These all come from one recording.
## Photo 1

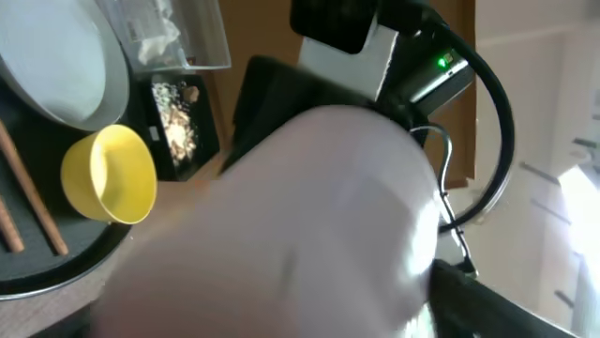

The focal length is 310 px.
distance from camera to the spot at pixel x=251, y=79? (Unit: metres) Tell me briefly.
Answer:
Around 0.166m.
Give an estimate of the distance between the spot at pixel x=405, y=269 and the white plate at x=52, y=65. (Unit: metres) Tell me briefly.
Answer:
My estimate is 0.421m.
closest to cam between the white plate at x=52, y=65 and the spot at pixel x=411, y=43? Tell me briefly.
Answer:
The spot at pixel x=411, y=43, it seems.
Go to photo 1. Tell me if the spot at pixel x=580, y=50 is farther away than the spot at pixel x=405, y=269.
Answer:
yes
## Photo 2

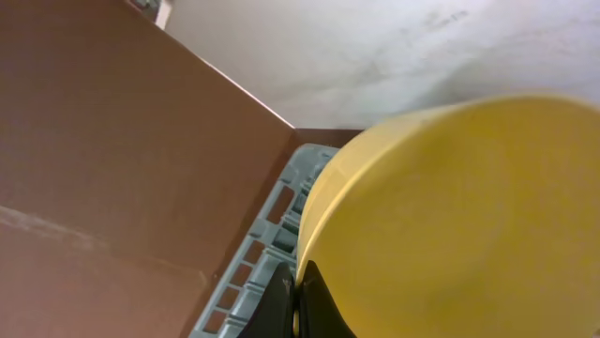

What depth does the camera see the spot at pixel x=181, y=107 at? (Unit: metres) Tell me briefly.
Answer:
Its depth is about 0.626m.
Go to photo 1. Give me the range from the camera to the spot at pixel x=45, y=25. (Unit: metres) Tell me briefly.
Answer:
About 0.333m from the camera.
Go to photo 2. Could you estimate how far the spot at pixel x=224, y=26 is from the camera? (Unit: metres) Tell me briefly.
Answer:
0.456m from the camera.
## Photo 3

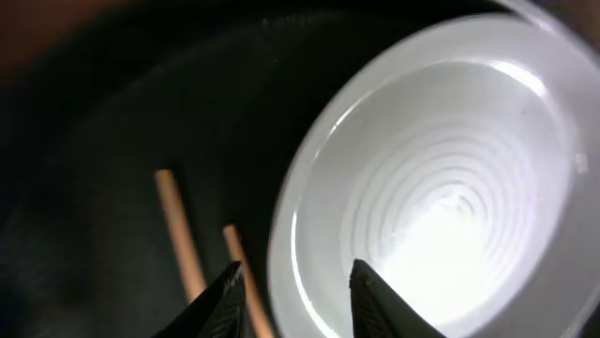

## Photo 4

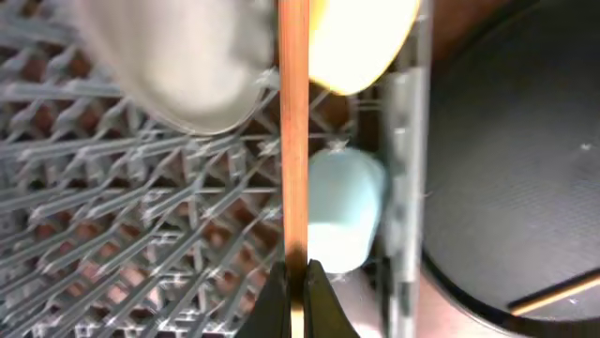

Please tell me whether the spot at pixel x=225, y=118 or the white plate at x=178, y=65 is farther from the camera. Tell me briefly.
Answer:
Probably the spot at pixel x=225, y=118.
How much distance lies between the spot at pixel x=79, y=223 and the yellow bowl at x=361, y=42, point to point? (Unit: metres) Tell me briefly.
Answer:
Straight line: 0.372m.
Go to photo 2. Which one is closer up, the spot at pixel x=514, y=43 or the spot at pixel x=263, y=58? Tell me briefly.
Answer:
The spot at pixel x=514, y=43 sits closer.
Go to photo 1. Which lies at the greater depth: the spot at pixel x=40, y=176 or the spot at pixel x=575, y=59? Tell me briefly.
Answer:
That would be the spot at pixel x=575, y=59.
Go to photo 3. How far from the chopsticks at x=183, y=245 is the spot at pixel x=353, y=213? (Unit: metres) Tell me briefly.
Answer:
Roughly 0.079m.
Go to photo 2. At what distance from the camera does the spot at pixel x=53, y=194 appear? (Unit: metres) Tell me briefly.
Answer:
That's 0.534m.
